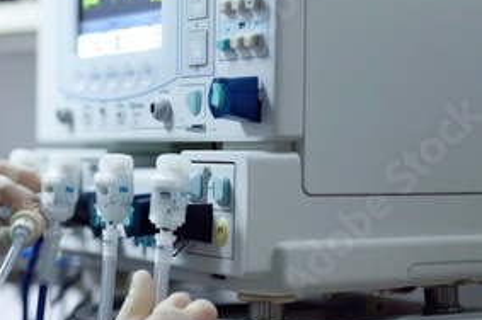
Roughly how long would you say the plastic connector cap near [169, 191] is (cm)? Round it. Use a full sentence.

From one end to the other, the plastic connector cap near [169, 191] is roughly 6 cm.

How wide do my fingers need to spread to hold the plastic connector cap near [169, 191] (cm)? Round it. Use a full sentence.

From the image, the width of the plastic connector cap near [169, 191] is estimated at 3 cm.

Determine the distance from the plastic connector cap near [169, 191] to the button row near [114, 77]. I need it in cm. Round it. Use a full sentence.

The plastic connector cap near [169, 191] and the button row near [114, 77] are 20 cm apart.

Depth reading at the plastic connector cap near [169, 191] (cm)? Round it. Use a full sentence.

The camera sees the plastic connector cap near [169, 191] at a depth of 116 cm.

